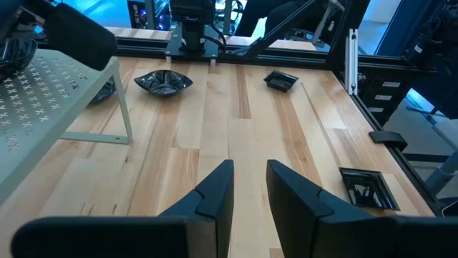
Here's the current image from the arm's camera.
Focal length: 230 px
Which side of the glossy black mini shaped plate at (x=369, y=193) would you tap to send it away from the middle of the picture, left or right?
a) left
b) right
a
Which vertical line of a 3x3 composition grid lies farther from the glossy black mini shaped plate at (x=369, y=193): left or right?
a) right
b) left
b
